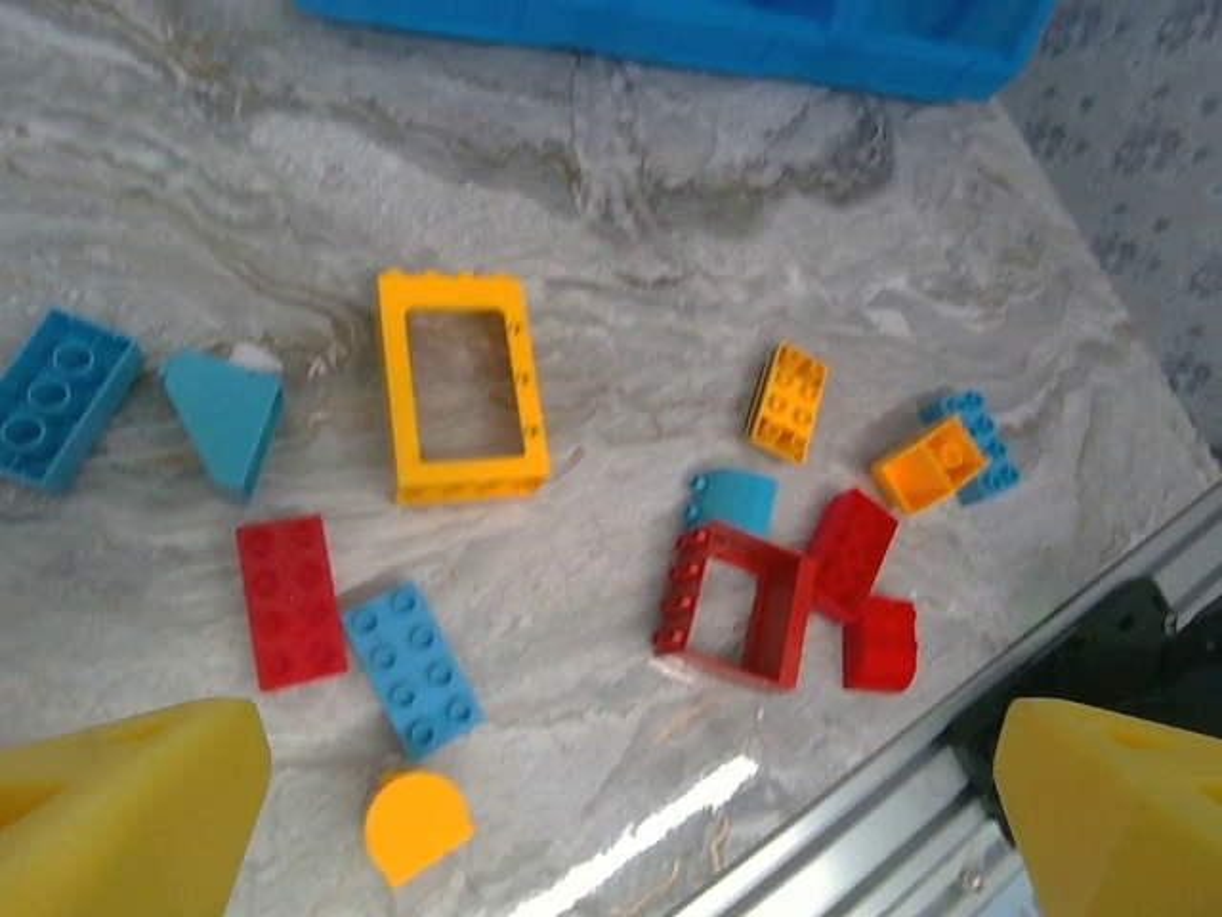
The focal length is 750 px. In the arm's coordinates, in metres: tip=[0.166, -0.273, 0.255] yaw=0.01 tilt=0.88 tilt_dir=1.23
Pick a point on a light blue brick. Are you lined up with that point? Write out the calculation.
Light blue brick: pixel (415, 665)
Going straight down, the gripper lands at: (415, 741)
Gap right in the image ≈ -0.003 m
Gap up in the image ≈ 0.028 m
Image right, in the arm's axes = (cos(yaw), sin(yaw)) = (cos(0.01), sin(0.01)) = (1.000, 0.010)
Image up, in the arm's axes = (-sin(yaw), cos(yaw)) = (-0.010, 1.000)
Move = gap right × image right + gap up × image up = -0.003 × (1.000, 0.010) + 0.028 × (-0.010, 1.000) = (-0.003, 0.028) m
New position = tip + move = (0.166, -0.273) + (-0.003, 0.028) = (0.163, -0.245) m
Length of the move = √((-0.003)² + 0.028²) = 0.028 m
Lined up (within 0.02 m)? 0.028 ≥ 0.02, so no
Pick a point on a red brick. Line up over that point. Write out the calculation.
Red brick: pixel (291, 598)
Going straight down, the gripper lands at: (415, 741)
Gap right in the image ≈ -0.051 m
Gap up in the image ≈ 0.052 m
Image right, in the arm's axes = (cos(yaw), sin(yaw)) = (cos(0.01), sin(0.01)) = (1.000, 0.010)
Image up, in the arm's axes = (-sin(yaw), cos(yaw)) = (-0.010, 1.000)
Move = gap right × image right + gap up × image up = -0.051 × (1.000, 0.010) + 0.052 × (-0.010, 1.000) = (-0.052, 0.051) m
New position = tip + move = (0.166, -0.273) + (-0.052, 0.051) = (0.114, -0.222) m
Length of the move = √((-0.052)² + 0.051²) = 0.073 m
Lined up to begin with (within 0.02 m)? 0.073 ≥ 0.02, so no
